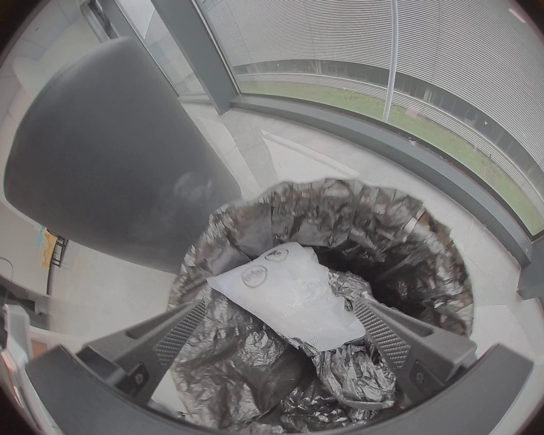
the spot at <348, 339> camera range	606 millimeters.
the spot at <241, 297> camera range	775 millimeters.
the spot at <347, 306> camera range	699 millimeters.
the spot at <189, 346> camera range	612 millimeters.
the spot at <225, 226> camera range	774 millimeters.
